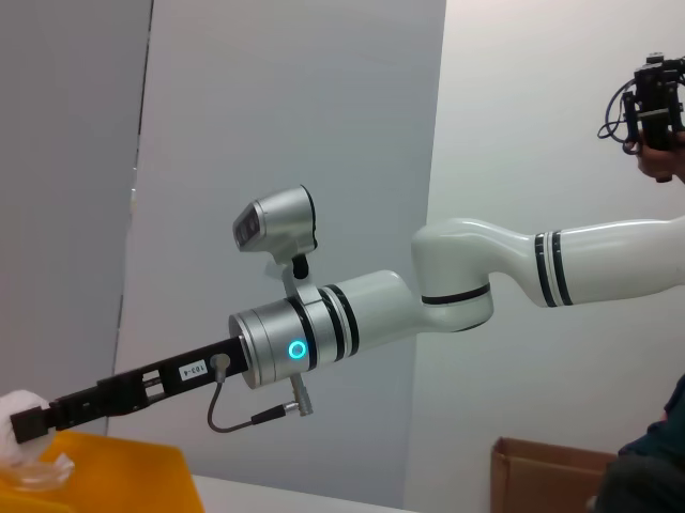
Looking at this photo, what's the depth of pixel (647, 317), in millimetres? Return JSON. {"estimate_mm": 2799}
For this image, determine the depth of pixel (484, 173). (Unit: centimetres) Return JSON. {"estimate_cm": 253.4}
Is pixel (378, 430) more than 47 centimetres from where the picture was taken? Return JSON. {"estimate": true}
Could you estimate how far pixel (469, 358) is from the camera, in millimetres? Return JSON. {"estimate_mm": 2754}
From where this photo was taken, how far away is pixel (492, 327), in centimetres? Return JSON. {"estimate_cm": 276.6}
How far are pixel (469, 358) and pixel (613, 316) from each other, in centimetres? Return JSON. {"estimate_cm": 64.3}
